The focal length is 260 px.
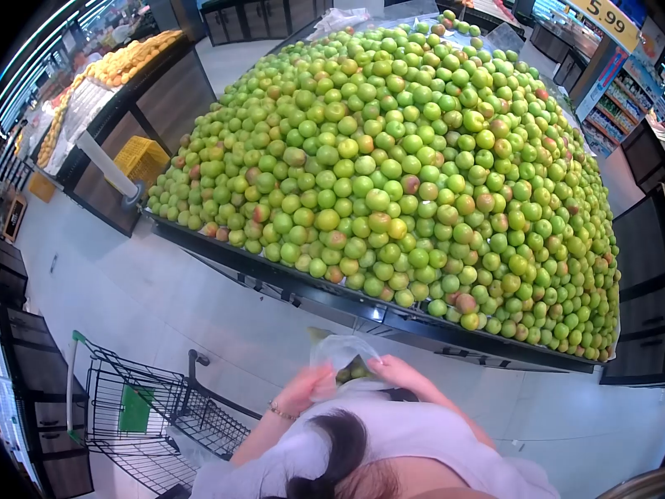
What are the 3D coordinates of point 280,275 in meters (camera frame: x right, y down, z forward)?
(-0.130, 0.063, 0.625)

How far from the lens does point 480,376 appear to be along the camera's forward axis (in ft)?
3.909

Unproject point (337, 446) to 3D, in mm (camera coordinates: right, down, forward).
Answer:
(2, 175, 178)

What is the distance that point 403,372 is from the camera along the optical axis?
1.361 ft

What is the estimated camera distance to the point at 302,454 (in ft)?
0.597

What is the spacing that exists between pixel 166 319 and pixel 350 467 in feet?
5.604

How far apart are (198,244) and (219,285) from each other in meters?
0.807

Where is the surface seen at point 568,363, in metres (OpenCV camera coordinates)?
(0.635, 0.307, 0.413)

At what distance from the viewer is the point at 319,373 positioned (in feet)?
1.249

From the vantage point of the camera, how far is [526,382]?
103.0 cm

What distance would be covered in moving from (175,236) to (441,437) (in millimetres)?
809

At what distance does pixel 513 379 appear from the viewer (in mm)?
1079

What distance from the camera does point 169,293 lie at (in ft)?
4.732

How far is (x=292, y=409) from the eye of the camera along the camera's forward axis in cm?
36.1

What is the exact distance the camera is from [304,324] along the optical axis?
4.382 feet
